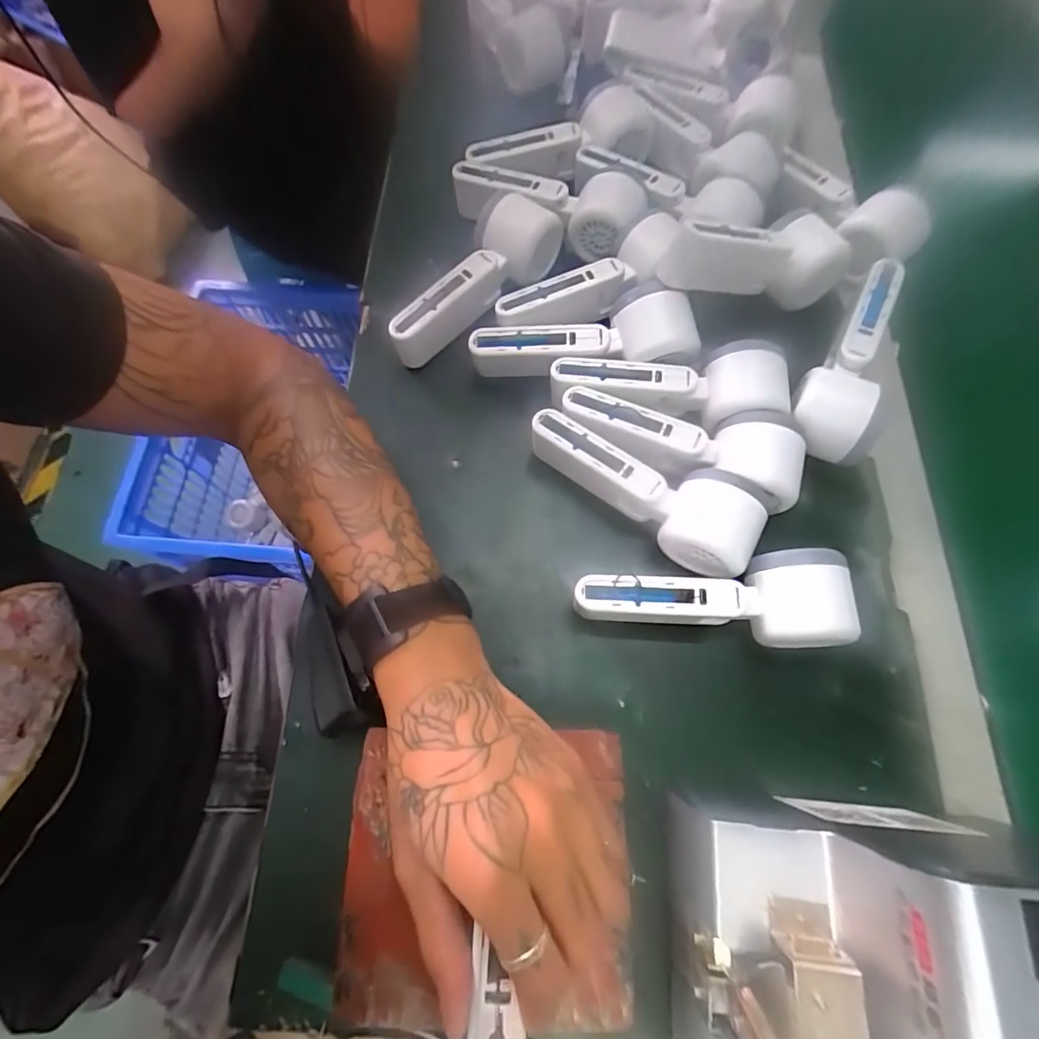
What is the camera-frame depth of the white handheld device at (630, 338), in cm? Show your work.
Opposite edges: (468, 345), (697, 326)
Real size across the line of sight: about 17.1 cm
Apparent size = sqrt((697 - 468)^2 + (345 - 326)^2) = 230 px
Focal length: about 500 px
Distance = focal length * real size / apparent size = 500 * 17.1 / 230 = 37.2 cm
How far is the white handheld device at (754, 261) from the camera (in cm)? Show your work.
Opposite edges: (656, 269), (851, 258)
Real size across the line of sight: about 14.6 cm
Apparent size = sqrt((851 - 656)^2 + (269 - 258)^2) = 195 px
Distance = focal length * real size / apparent size = 500 * 14.6 / 195 = 37.4 cm
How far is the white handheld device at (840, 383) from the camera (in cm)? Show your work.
Opposite edges: (880, 260), (845, 465)
Real size across the line of sight: about 15.3 cm
Apparent size = sqrt((880 - 845)^2 + (465 - 260)^2) = 208 px
Distance = focal length * real size / apparent size = 500 * 15.3 / 208 = 36.8 cm
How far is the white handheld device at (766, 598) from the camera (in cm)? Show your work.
Opposite edges: (574, 610), (854, 591)
Real size across the line of sight: about 17.5 cm
Apparent size = sqrt((854 - 574)^2 + (610 - 591)^2) = 281 px
Distance = focal length * real size / apparent size = 500 * 17.5 / 281 = 31.1 cm
